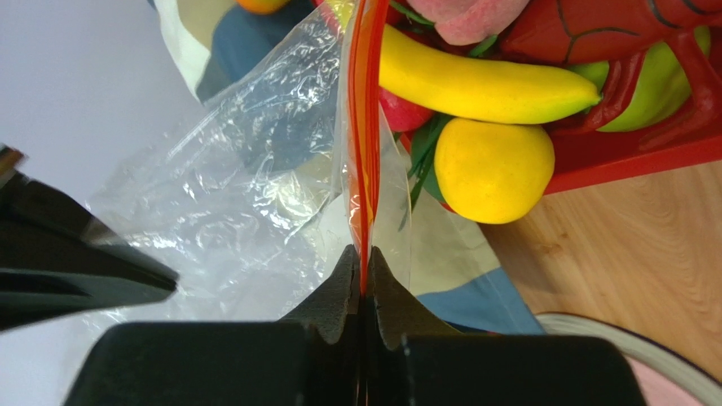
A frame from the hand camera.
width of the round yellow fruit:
0.075 m
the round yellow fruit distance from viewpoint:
0.222 m
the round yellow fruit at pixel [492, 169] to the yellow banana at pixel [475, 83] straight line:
0.052 m
